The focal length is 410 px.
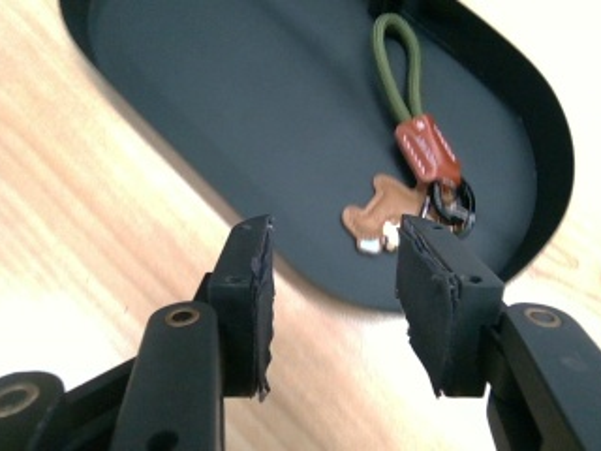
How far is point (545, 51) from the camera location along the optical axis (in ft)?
0.753

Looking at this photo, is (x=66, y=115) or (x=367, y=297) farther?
(x=66, y=115)

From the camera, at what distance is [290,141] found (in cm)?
22.3

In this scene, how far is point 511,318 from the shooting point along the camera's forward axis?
0.069 meters

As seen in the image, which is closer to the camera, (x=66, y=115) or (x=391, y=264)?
(x=391, y=264)

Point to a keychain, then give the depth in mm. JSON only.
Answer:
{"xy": [429, 149], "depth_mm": 201}

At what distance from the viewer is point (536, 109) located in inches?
7.96

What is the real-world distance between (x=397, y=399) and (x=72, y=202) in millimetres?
196

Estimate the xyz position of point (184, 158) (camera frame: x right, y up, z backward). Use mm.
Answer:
(-63, 36, -223)

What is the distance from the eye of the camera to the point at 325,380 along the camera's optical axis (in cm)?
19.6

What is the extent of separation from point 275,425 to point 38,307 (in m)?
0.134

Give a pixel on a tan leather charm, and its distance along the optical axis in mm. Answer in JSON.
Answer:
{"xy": [384, 209], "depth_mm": 209}

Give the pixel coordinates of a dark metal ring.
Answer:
(453, 200)

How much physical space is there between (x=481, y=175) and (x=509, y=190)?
0.016 m

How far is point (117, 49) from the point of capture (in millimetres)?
241

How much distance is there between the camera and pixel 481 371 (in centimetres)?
7.5

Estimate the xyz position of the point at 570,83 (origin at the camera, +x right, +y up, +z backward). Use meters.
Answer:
(0.150, 0.079, -0.225)

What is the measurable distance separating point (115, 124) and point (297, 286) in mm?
137

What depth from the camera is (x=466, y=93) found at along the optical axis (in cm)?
22.3

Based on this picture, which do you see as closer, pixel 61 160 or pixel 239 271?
pixel 239 271
